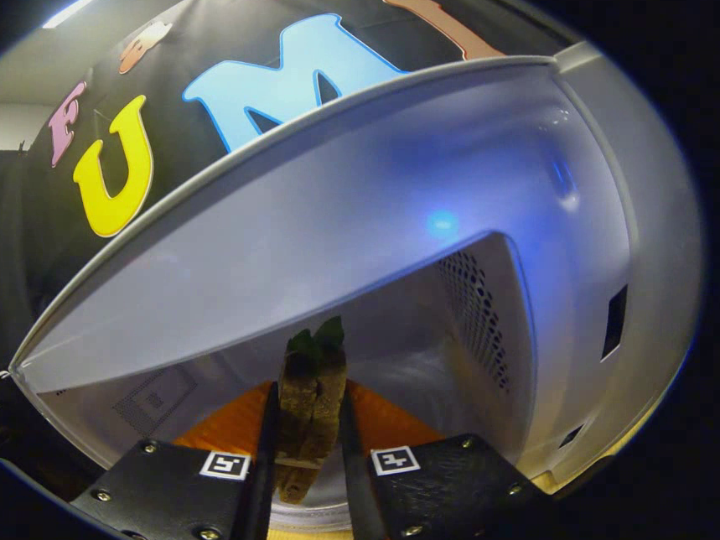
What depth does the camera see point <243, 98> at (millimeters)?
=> 322 millimeters
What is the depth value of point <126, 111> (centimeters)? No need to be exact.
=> 33 centimeters
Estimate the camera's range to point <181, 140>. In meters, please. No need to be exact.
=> 0.34 meters
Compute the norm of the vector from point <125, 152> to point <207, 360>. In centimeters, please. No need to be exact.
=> 49 centimeters
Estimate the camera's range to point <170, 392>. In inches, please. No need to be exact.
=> 9 inches
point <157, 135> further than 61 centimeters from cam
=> no
